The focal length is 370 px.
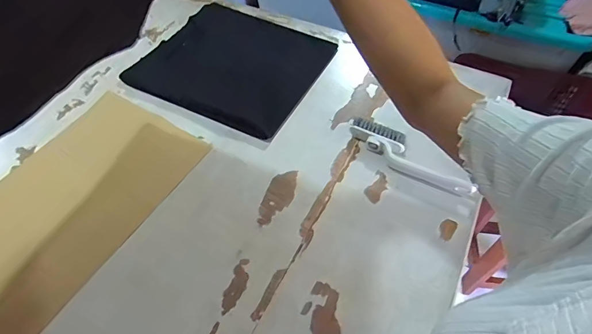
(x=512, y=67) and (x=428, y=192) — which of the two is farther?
(x=512, y=67)

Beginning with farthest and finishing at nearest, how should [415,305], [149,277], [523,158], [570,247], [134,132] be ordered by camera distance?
[134,132]
[149,277]
[415,305]
[523,158]
[570,247]

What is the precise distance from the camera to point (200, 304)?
517 mm

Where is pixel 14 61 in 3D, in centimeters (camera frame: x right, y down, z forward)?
(-37.3, -14.0, 49.5)

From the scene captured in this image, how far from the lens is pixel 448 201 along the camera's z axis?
0.572 metres

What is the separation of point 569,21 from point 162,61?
1512mm

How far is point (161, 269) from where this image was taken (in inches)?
21.74

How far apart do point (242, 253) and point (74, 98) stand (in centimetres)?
48.7

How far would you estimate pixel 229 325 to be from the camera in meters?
0.488

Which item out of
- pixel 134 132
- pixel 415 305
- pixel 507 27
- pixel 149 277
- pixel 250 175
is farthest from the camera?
pixel 507 27

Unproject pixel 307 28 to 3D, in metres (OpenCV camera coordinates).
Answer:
(0.025, -0.306, 0.827)

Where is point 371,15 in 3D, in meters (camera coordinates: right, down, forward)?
(0.068, -0.137, 0.338)

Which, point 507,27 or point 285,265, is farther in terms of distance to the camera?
point 507,27

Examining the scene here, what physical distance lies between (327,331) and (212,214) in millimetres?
237

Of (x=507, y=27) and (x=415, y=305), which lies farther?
(x=507, y=27)

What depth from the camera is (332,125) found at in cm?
67.1

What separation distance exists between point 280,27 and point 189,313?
61.5 cm

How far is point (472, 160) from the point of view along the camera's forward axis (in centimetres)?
30.7

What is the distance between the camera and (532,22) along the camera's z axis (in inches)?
58.74

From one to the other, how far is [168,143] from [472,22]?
4.311 feet

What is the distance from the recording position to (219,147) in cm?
66.4

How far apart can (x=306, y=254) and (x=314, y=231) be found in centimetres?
3.7

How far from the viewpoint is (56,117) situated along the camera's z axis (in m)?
0.723
